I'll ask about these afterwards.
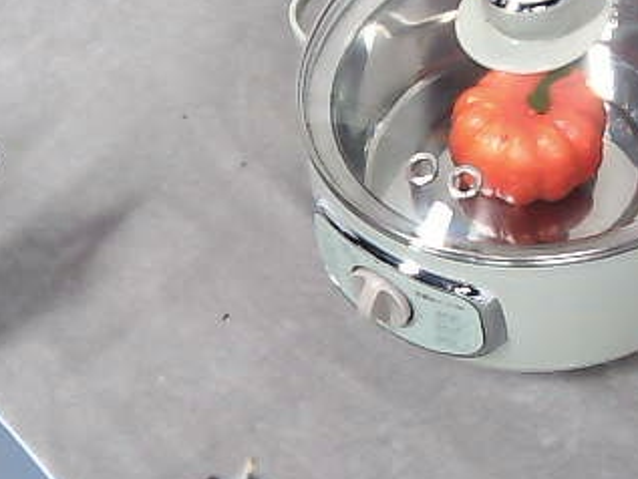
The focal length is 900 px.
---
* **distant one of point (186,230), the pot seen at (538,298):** point (186,230)
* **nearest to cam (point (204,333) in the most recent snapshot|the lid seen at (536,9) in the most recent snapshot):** lid seen at (536,9) in the most recent snapshot
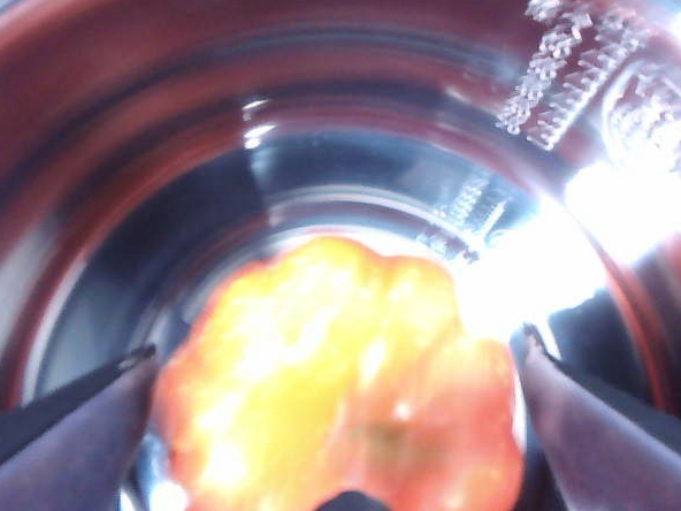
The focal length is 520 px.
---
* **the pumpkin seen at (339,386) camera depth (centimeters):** 10.6
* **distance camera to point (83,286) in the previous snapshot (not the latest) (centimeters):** 62.2
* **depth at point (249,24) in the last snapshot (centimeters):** 12.9
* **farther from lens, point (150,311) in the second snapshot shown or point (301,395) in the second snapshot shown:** point (150,311) in the second snapshot shown
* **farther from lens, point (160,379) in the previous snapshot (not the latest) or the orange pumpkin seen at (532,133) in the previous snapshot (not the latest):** point (160,379) in the previous snapshot (not the latest)
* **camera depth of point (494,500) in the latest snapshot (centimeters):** 10.2
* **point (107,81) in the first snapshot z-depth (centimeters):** 72.5
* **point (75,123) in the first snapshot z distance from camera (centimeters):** 70.6
